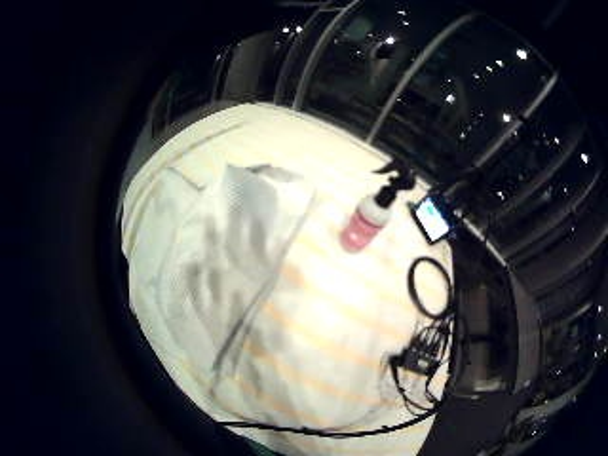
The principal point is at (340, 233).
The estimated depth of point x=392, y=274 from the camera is 29 centimeters.
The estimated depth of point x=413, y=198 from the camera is 48 centimeters.
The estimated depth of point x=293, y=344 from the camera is 17 centimeters.
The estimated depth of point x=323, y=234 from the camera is 29 centimeters.
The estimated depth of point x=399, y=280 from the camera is 29 centimeters.
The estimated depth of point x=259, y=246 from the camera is 23 centimeters.
